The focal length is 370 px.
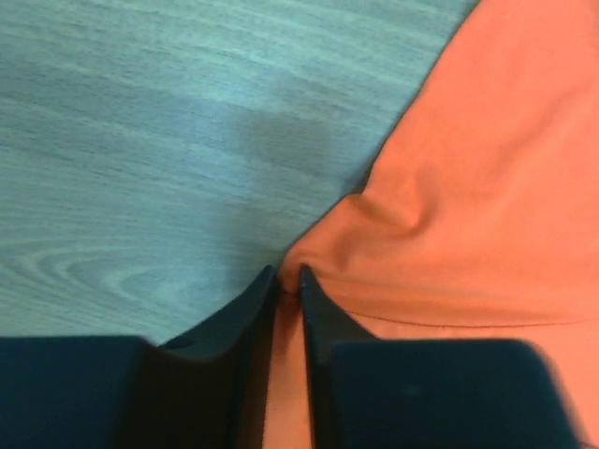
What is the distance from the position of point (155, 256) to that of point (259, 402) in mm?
83

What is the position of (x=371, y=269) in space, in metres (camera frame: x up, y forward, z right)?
(-0.016, 0.149, 0.028)

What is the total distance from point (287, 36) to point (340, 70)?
2.3 cm

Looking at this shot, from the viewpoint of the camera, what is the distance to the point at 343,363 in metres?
0.033

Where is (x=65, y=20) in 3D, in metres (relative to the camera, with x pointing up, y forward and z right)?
(0.074, 0.127, -0.083)

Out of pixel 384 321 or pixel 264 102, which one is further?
pixel 384 321

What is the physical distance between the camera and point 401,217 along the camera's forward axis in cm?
14.7

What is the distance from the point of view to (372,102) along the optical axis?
14.0cm

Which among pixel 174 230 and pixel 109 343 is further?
pixel 174 230

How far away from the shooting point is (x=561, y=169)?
14.9 cm

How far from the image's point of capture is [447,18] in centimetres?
13.5

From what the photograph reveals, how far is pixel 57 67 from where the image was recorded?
130 millimetres

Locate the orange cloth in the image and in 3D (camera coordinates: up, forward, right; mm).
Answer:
(487, 187), at (17, 147, 75)

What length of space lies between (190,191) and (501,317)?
14.3 centimetres

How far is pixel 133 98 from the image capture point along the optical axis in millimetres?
134

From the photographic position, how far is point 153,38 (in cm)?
13.0

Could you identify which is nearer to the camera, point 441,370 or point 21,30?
point 441,370

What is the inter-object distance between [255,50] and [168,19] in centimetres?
3.2
